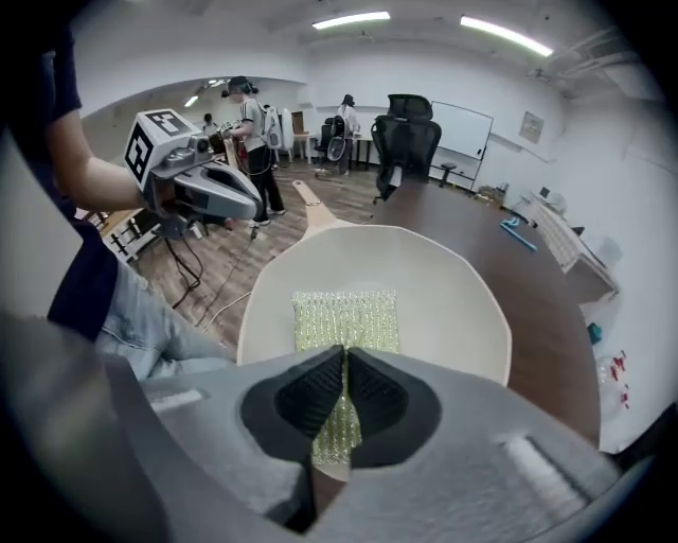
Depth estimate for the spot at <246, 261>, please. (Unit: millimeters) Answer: roughly 1431mm
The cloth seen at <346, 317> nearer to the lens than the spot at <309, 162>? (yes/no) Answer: yes
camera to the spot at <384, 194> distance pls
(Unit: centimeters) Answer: roughly 138.0cm
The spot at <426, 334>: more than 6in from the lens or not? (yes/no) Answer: yes
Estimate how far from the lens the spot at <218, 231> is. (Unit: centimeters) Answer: roughly 173.9cm
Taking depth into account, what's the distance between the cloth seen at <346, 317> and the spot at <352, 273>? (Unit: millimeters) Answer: roughly 160mm
